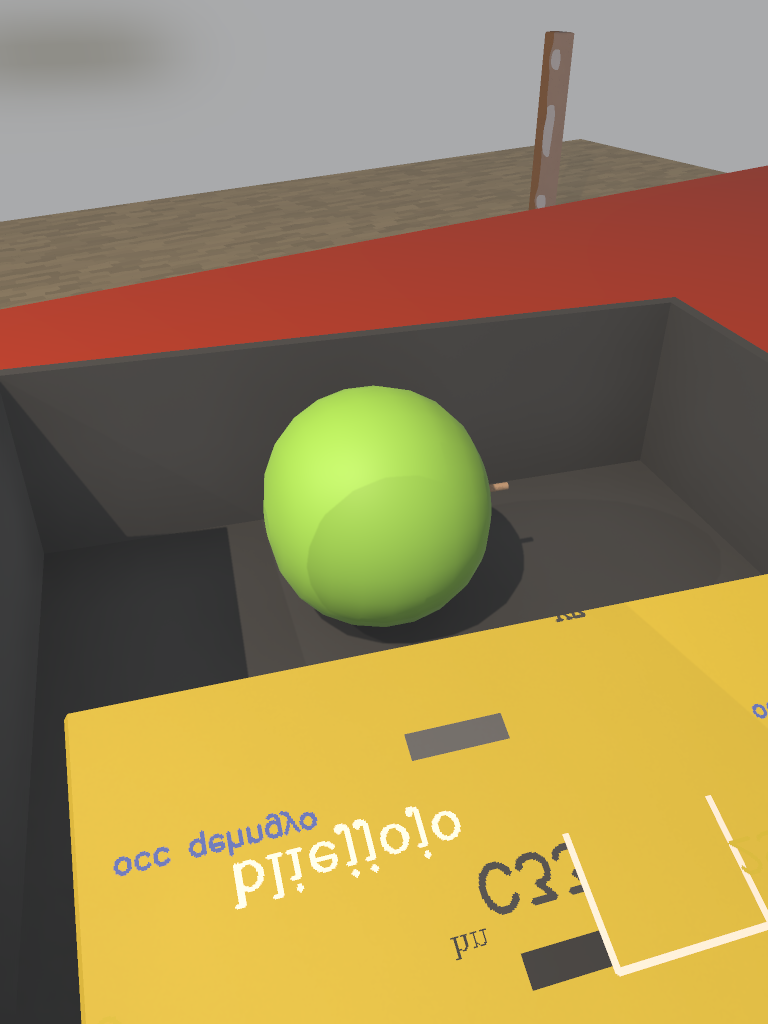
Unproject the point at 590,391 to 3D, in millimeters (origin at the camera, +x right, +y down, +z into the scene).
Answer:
(84, -49, 350)

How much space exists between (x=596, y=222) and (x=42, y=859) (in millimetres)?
645

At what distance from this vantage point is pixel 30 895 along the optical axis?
0.205m

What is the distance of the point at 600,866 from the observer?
0.158 m

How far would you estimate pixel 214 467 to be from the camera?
12.60 inches

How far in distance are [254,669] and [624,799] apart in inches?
5.33

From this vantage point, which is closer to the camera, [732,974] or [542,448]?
[732,974]

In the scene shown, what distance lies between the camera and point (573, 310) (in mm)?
330

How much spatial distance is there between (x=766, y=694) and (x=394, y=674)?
80 millimetres

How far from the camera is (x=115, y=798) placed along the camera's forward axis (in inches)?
6.16

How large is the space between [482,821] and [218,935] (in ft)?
0.167

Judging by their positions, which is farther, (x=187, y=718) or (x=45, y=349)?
(x=45, y=349)

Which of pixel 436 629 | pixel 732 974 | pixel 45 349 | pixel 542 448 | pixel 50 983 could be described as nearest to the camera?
pixel 732 974

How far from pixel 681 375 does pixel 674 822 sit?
8.56 inches

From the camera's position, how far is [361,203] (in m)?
4.322

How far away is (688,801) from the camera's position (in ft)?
0.547

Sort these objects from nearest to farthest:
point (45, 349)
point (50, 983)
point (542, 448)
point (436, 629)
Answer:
point (50, 983) < point (436, 629) < point (542, 448) < point (45, 349)

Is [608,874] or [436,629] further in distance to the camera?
[436,629]

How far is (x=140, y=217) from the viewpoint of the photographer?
4.093m

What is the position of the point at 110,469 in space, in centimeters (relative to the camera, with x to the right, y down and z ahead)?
(-9.8, -1.5, 30.8)

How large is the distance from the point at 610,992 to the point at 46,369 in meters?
0.241

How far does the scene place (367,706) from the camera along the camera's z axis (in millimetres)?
172

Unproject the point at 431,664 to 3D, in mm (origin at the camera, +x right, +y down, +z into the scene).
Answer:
(10, 32, 179)
